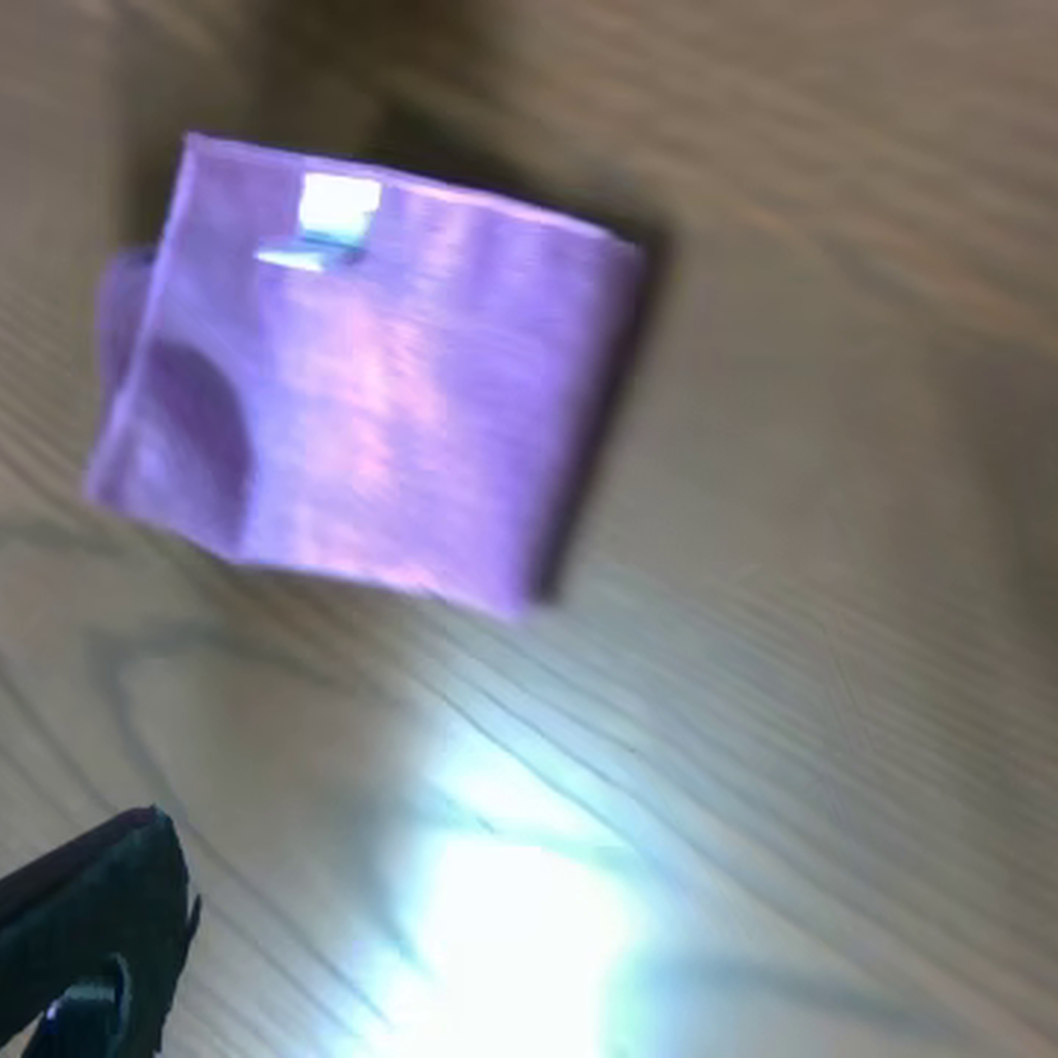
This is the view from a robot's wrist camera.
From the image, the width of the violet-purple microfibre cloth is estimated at 0.154 metres.
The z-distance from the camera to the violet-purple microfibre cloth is 0.279 metres.
